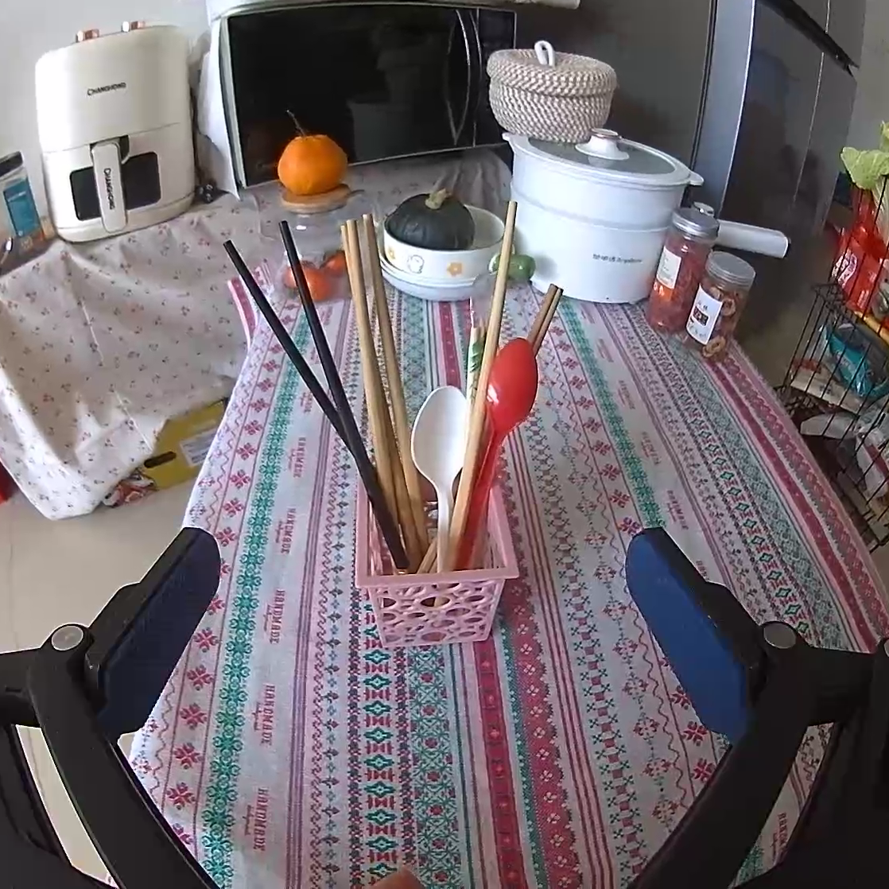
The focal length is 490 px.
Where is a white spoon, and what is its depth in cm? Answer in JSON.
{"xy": [439, 428], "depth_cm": 26.2}
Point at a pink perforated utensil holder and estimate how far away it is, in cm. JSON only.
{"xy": [435, 595], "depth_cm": 23.6}
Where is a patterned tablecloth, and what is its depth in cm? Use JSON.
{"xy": [545, 723], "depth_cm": 24.2}
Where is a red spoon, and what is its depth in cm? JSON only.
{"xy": [509, 385], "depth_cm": 23.9}
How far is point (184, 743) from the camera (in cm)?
21.5
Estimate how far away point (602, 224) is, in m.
0.508
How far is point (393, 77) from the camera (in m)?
0.599
